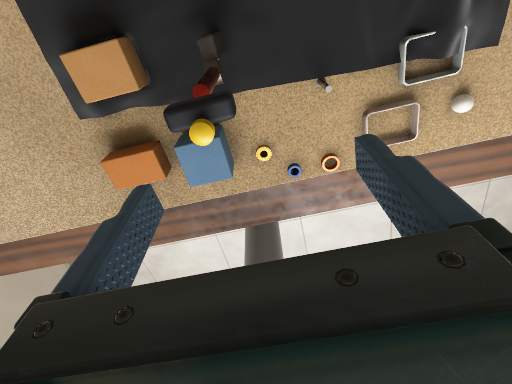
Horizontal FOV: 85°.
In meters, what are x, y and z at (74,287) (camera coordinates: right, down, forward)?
(-0.062, 0.032, 0.094)

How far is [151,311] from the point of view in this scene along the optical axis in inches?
2.46

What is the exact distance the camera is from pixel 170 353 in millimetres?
53

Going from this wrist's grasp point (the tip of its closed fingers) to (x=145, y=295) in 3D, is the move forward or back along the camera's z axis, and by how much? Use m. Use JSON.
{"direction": "back", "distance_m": 0.086}

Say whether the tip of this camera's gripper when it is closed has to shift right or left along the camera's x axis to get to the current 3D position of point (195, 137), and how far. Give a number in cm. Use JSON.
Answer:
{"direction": "left", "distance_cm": 4.6}

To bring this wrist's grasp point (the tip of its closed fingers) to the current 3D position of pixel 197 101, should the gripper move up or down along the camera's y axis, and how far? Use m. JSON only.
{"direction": "up", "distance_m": 0.065}

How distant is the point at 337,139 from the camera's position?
0.52m

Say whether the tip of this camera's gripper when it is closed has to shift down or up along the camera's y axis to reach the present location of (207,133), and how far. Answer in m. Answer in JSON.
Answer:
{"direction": "up", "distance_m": 0.038}

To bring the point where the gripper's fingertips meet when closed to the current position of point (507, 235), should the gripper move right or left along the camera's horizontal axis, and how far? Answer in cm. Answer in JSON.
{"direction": "right", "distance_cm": 6.5}

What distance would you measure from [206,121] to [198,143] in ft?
0.06

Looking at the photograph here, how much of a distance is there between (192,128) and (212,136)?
1.7cm

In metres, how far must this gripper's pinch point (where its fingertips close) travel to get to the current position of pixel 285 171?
0.40

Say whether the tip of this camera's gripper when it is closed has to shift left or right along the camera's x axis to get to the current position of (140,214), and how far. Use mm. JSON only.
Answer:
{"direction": "left", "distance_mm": 55}

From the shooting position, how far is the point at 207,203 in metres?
0.60

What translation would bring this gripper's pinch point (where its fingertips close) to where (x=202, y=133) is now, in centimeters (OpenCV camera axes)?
(-4.1, -3.8, 6.7)

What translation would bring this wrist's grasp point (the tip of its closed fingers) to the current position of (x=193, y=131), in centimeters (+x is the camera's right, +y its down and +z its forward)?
(-4.8, -3.9, 6.7)

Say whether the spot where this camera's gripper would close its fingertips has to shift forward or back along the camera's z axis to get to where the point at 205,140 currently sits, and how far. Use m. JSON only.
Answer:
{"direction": "forward", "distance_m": 0.071}

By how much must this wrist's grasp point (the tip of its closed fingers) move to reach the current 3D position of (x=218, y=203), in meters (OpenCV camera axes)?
(-0.079, 0.033, 0.445)

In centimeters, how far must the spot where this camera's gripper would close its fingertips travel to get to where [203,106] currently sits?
10.1

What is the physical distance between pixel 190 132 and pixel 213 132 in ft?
0.06
